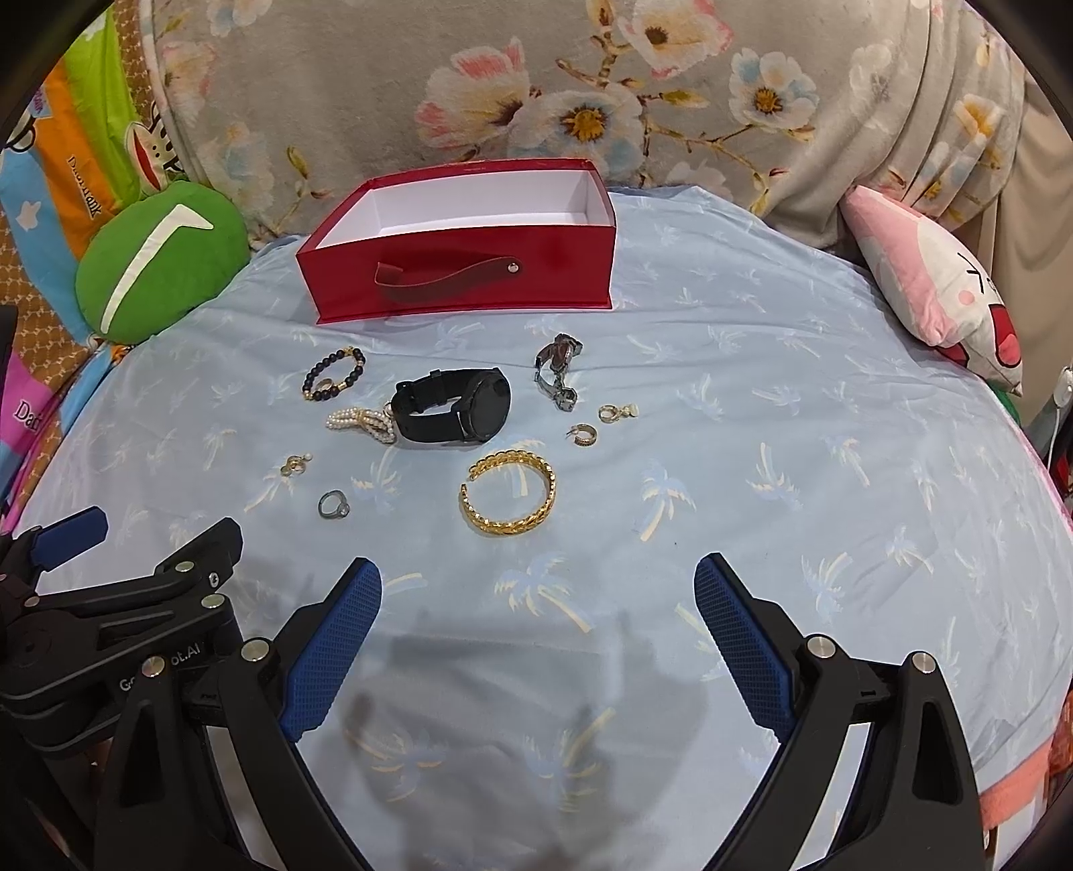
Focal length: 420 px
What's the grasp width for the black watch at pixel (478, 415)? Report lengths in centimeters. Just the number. 8
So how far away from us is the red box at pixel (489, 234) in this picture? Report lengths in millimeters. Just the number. 338
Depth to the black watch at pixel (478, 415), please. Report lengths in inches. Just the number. 10
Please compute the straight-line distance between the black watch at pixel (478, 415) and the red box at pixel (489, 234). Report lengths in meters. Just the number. 0.19
